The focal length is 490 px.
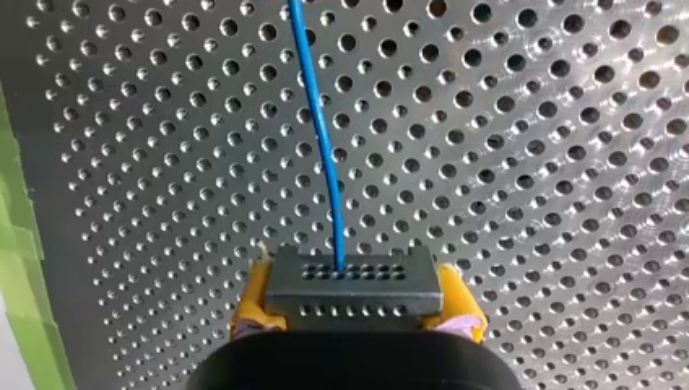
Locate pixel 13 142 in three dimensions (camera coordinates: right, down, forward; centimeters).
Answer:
(-20.8, -4.2, 30.7)

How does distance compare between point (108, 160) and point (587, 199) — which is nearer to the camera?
point (587, 199)

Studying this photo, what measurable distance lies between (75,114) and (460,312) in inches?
10.69

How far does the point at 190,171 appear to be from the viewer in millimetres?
295

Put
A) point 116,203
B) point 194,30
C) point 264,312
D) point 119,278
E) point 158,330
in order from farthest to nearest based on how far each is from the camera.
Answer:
point 158,330, point 119,278, point 116,203, point 194,30, point 264,312

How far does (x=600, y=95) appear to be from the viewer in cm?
23.3

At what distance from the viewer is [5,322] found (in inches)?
16.01

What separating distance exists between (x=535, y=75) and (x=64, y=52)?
24.7 cm

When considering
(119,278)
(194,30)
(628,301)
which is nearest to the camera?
(194,30)

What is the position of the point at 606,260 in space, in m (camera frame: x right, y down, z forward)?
(0.148, 0.030, 0.279)

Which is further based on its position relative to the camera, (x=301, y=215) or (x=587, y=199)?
(x=301, y=215)

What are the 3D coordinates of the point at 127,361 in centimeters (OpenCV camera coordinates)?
(-18.0, 12.6, 40.4)

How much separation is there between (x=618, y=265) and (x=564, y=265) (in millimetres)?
28

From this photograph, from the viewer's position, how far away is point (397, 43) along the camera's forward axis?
0.24 m

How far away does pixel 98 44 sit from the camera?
0.26m

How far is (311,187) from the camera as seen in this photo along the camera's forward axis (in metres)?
0.29

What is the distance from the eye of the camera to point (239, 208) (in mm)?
303

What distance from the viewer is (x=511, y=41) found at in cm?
22.7

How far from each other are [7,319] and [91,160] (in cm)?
19.9

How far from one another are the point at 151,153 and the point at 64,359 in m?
0.24

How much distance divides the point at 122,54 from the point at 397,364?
253 millimetres

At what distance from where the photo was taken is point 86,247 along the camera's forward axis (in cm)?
34.4

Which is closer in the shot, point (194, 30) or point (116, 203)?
point (194, 30)
